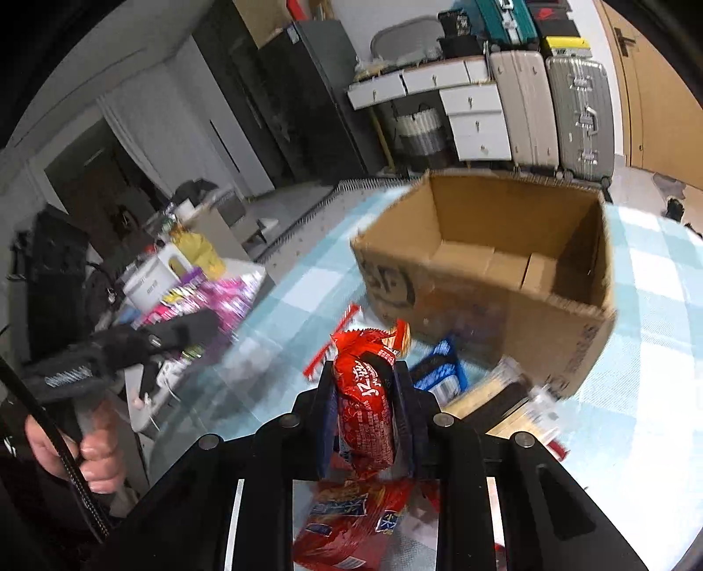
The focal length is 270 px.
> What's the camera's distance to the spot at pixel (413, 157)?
Its depth is about 189.1 cm.
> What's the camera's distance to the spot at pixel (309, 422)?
Its depth is about 7.6 cm.
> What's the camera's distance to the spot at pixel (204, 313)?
Its depth is about 17.3 cm.
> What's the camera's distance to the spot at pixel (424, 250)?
Its depth is about 32.1 cm.
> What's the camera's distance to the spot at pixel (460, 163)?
Its depth is about 185.5 cm.
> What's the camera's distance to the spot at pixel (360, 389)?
Its depth is about 10.3 cm.
